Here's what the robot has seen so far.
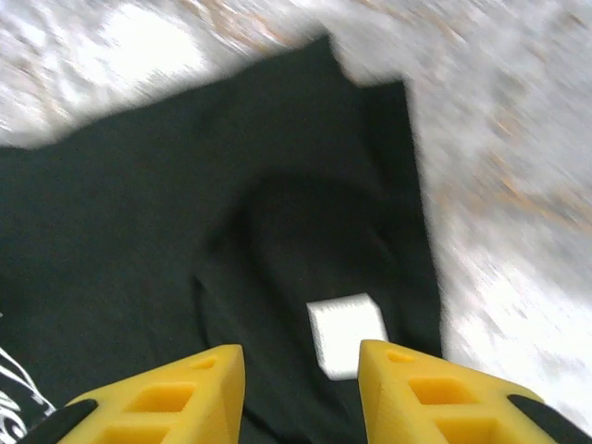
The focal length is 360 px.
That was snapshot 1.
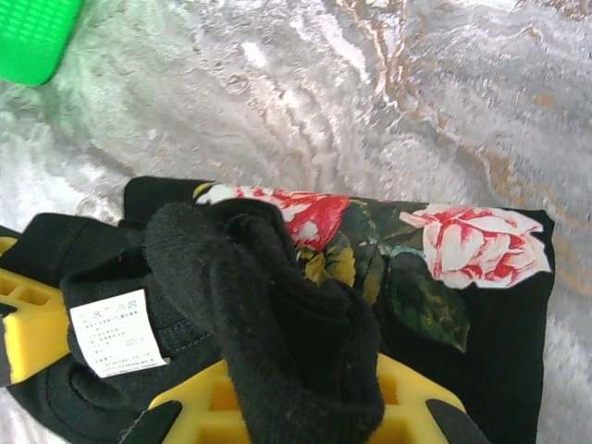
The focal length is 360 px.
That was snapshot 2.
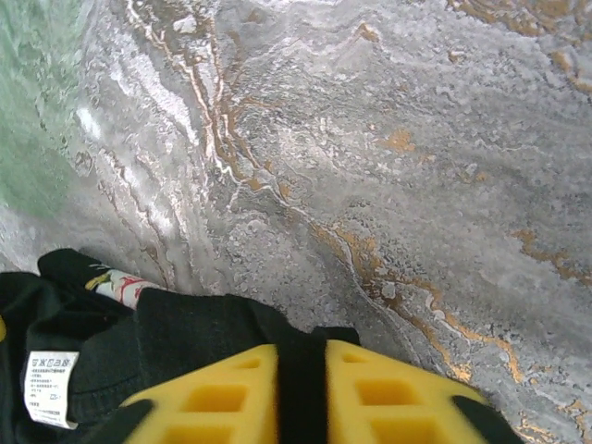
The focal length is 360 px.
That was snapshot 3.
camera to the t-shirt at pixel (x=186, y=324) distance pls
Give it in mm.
110 mm from the camera.

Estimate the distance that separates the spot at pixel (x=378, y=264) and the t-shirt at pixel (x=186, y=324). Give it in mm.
approx 65 mm

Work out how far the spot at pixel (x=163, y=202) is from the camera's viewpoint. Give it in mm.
184 mm, roughly.

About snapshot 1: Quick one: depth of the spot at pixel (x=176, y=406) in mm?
Close to 72 mm.

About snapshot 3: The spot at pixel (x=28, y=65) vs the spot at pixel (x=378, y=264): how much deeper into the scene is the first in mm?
It's 143 mm farther away.

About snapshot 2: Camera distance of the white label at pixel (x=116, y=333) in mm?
Roughly 118 mm from the viewpoint.

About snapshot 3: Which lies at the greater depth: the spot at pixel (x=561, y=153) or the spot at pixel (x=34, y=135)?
the spot at pixel (x=34, y=135)

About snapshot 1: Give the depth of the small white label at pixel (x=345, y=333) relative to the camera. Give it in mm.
Looks like 152 mm.

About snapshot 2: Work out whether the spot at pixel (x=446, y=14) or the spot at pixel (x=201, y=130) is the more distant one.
I'd go with the spot at pixel (x=201, y=130).

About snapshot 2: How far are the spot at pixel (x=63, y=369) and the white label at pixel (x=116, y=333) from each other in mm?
Looks like 64 mm.

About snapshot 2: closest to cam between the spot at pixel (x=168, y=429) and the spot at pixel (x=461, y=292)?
It looks like the spot at pixel (x=168, y=429) is nearer.

